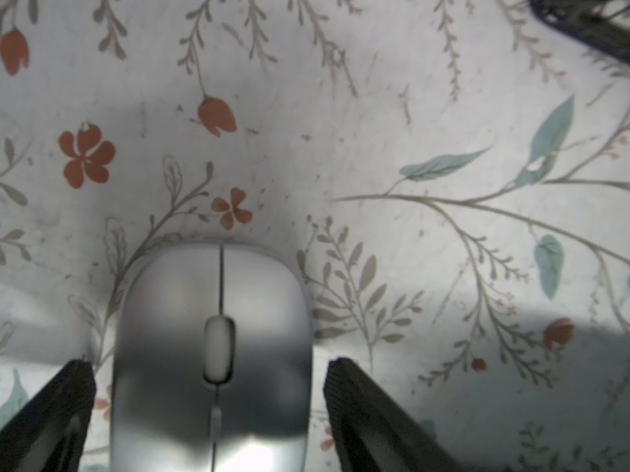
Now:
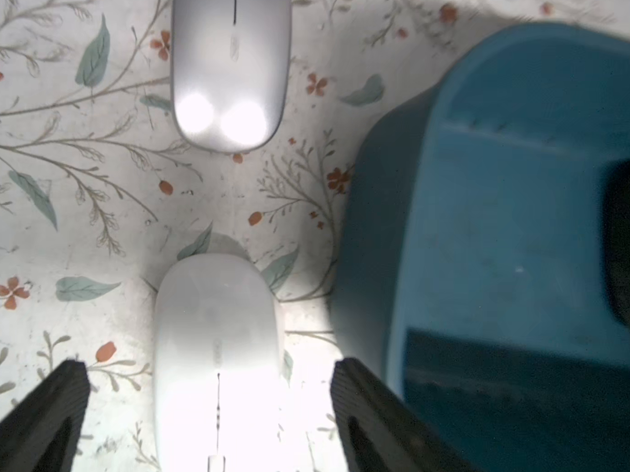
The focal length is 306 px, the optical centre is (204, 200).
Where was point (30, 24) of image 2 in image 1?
out of view
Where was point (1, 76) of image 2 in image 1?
out of view
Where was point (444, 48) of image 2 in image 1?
[537, 379]
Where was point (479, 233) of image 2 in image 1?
out of view
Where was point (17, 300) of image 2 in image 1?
out of view
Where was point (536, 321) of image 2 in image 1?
out of view
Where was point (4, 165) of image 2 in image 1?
out of view
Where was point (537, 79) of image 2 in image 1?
out of view
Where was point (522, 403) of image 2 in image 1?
out of view
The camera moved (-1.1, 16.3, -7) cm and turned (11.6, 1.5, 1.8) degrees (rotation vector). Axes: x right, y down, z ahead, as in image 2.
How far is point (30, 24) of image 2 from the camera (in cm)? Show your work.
Same point in image 1: out of view, so can't triangulate
Depth ≈ 15.3 cm
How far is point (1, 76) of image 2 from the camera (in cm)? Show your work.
Same point in image 1: out of view, so can't triangulate
Depth ≈ 15.2 cm
